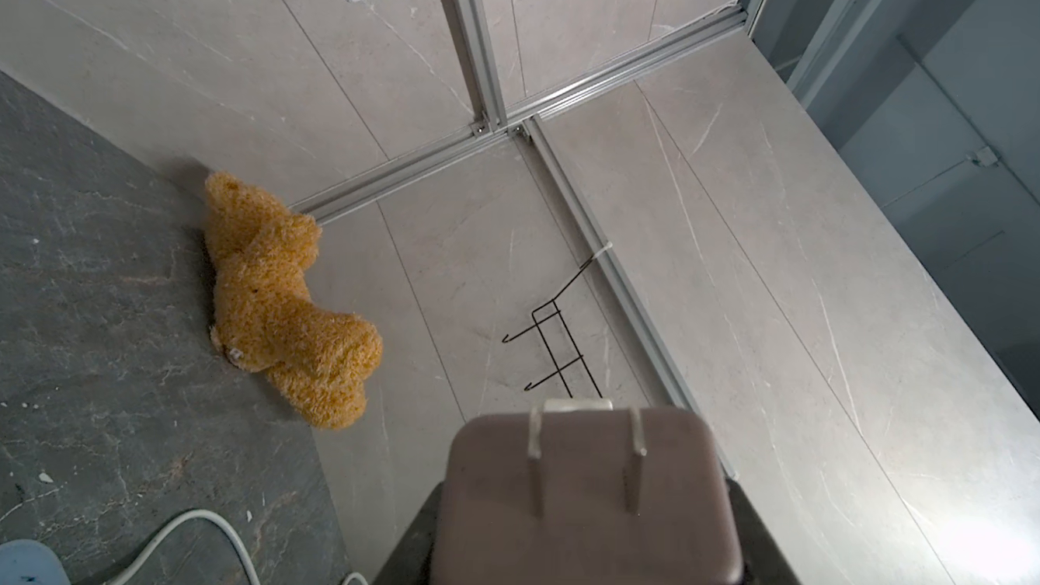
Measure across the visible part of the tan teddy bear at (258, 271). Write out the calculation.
Physical span ≈ 31.8 cm
Edges: (207, 179), (344, 426)
Span in pixels = √((344 - 207)² + (426 - 179)²) = 282 px
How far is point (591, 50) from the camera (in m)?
0.894
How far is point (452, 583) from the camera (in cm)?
6.3
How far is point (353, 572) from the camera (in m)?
0.640
